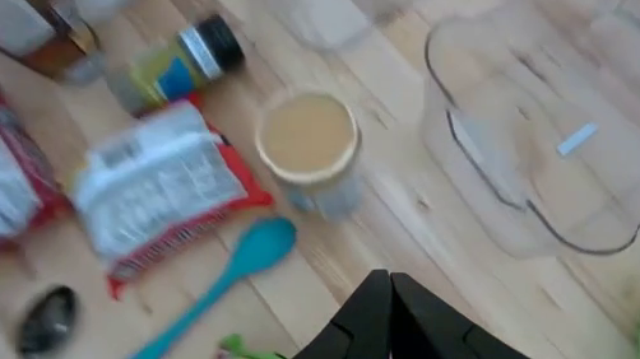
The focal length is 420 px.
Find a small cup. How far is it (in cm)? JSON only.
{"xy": [307, 147], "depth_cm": 23.3}
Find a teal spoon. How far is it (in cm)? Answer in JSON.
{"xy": [268, 239], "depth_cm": 32.4}
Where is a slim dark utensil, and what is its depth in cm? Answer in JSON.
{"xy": [47, 325], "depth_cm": 31.2}
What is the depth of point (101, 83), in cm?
36.9
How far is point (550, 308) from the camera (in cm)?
31.8
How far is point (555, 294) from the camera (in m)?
0.32
